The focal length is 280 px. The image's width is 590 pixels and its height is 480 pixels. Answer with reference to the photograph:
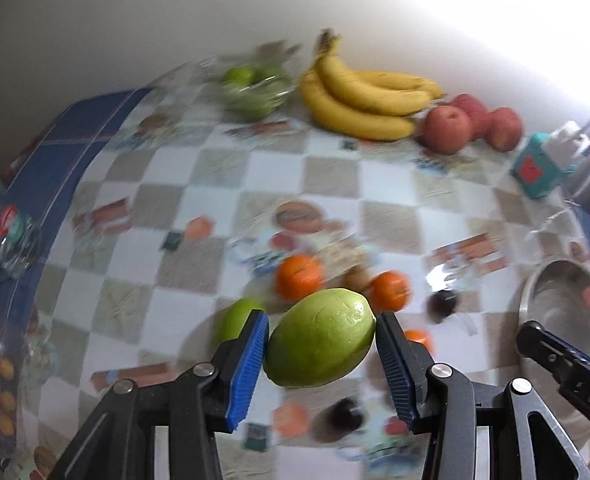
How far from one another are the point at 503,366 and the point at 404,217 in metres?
0.20

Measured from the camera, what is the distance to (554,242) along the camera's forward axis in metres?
0.28

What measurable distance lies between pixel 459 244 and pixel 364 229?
0.376 ft

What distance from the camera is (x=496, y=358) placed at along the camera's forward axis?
8.39 inches

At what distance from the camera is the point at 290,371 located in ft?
0.34

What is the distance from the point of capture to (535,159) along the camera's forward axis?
299 millimetres

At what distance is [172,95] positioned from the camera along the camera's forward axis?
38.3 cm

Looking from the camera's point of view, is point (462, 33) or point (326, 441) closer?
point (326, 441)

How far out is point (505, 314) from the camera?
237mm

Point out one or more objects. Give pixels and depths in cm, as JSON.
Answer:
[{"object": "smooth green guava", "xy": [319, 338], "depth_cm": 10.4}]

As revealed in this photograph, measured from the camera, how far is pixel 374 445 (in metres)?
0.18

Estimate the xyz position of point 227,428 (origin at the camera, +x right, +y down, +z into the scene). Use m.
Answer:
(-0.019, 0.050, 0.062)

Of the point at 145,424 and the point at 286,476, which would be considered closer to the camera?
the point at 145,424

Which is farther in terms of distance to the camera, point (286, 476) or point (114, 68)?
point (114, 68)

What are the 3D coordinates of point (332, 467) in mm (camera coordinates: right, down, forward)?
(26, 184, 170)

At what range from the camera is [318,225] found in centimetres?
28.8

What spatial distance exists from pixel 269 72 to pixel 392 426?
0.48 m

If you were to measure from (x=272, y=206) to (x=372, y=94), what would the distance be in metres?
0.20
